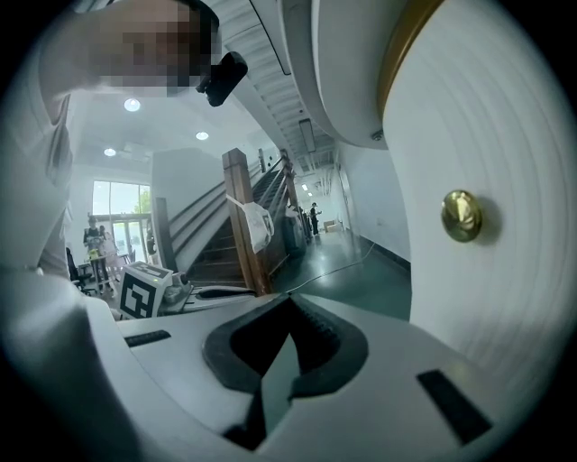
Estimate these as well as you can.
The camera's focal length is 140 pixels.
Prompt: depth of the surface at column 361, row 230 relative to the wooden staircase located at column 237, row 226, how much more
I need it in metres.
Response: The surface at column 361, row 230 sits 1.54 m further back.

Prompt: Estimate the true distance between the wooden staircase located at column 237, row 226 and the surface at column 211, row 174. I need it in metres.
Response: About 2.35 m apart.

Prompt: Roughly how far is the surface at column 192, row 190 from the surface at column 361, row 230 in the actual scene? I need it in metres.
Response: ~3.24 m

Prompt: The surface at column 197, row 295 is less than 0.3 m from camera, true?
Response: Yes.

Prompt: Which of the surface at column 192, row 190 or the surface at column 211, row 174 is the shorter distance from the camera?
Response: Pretty sure it's the surface at column 192, row 190.

